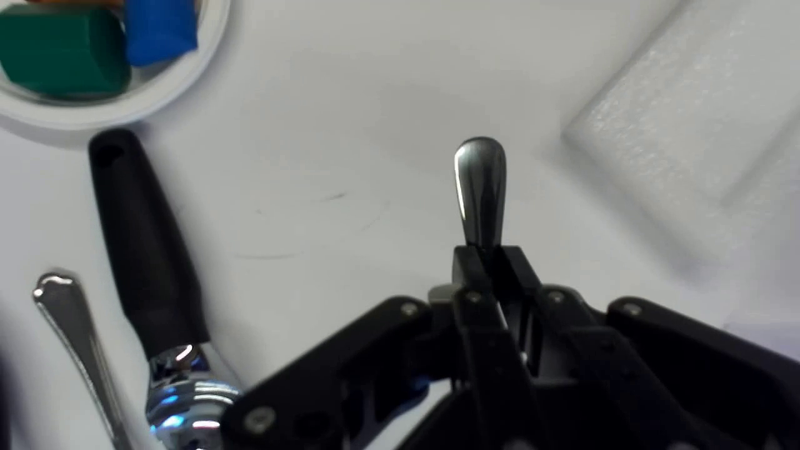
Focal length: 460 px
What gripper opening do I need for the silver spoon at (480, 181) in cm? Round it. 2 cm
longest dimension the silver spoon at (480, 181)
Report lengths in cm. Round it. 4 cm
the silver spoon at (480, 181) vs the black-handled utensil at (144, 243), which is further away the black-handled utensil
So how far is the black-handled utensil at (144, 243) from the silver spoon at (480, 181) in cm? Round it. 17 cm
